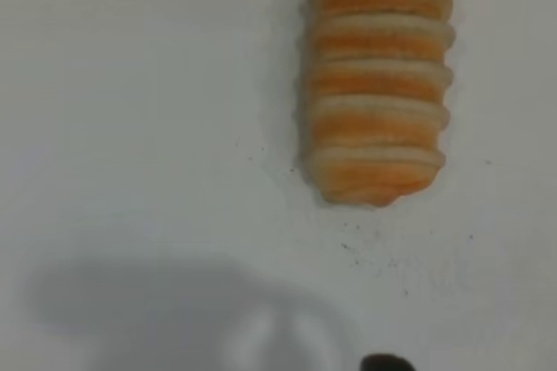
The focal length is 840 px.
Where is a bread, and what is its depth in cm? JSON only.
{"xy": [380, 41], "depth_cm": 32.7}
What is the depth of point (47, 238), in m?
0.349
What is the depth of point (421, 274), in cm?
36.0
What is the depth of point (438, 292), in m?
0.360
